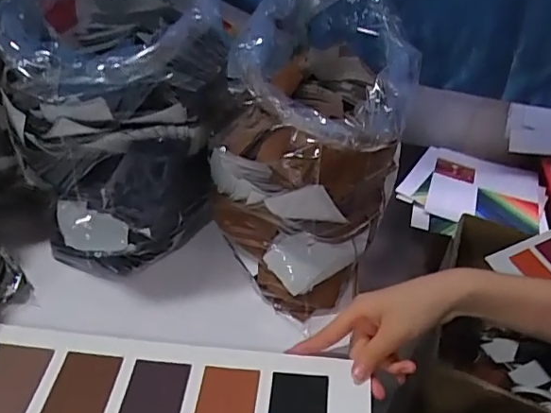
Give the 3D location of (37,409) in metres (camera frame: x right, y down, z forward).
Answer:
(-0.191, 0.163, 0.438)

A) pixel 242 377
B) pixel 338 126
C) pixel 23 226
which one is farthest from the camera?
pixel 23 226

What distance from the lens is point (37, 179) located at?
50.5 centimetres

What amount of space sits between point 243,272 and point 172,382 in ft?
0.44

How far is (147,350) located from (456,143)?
5.139 ft

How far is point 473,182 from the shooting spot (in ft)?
5.52

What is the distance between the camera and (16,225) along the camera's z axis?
58.9 centimetres

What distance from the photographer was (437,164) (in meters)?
1.74

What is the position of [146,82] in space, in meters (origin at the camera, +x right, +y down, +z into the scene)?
(-0.105, -0.101, 0.445)

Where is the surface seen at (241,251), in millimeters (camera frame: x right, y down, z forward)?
(-33, 45, 529)

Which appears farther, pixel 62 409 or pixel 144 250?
pixel 144 250

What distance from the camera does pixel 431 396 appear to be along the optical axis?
72.6 cm

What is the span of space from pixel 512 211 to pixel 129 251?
1404mm

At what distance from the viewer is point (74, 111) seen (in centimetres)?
42.6

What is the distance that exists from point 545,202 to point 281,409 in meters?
1.46

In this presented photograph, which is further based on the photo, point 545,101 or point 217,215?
point 545,101

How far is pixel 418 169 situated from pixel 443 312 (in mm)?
1316

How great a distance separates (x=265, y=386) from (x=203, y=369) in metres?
0.06

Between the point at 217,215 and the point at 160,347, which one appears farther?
the point at 217,215

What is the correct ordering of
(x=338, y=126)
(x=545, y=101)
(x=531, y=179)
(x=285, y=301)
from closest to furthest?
(x=338, y=126)
(x=285, y=301)
(x=545, y=101)
(x=531, y=179)

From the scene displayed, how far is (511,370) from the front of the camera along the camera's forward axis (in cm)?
94.0

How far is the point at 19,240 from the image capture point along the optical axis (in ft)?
1.92

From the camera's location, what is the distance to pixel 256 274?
526 mm
